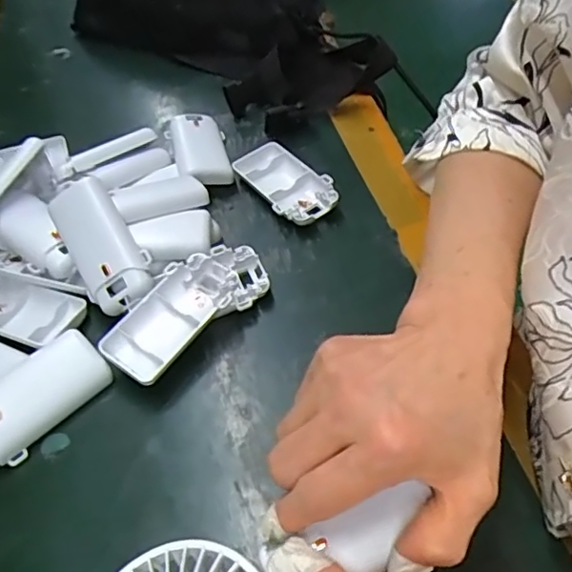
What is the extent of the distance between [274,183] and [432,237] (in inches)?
7.50

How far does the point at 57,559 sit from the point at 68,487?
0.037 m

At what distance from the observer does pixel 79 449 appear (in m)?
0.331

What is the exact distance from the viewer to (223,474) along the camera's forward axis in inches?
12.36

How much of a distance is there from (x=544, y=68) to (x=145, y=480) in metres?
0.313

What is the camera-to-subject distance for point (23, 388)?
337 millimetres

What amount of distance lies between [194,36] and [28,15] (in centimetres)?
29.4

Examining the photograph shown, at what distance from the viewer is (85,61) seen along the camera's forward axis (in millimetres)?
658

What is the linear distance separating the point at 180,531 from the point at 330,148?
1.103 feet

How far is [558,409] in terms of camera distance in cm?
24.7

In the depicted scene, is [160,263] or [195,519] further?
[160,263]

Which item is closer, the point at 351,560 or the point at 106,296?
the point at 351,560

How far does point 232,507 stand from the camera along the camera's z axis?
0.302m

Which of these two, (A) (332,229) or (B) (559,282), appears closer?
(B) (559,282)

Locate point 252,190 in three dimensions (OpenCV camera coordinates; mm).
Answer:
(-28, -80, 466)

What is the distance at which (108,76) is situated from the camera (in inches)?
25.25

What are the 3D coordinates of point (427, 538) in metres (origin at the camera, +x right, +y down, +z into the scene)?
(0.057, 0.102, 0.227)

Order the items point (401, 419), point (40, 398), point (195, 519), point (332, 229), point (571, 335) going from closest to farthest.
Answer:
point (401, 419)
point (571, 335)
point (195, 519)
point (40, 398)
point (332, 229)

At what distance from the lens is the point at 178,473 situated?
12.43 inches

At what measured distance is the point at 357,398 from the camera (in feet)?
0.744

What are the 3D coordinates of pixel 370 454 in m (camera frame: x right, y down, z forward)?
(0.033, 0.065, 0.218)

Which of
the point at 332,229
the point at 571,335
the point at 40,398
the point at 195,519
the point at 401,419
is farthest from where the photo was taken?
the point at 332,229

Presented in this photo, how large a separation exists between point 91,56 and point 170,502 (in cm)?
55.4
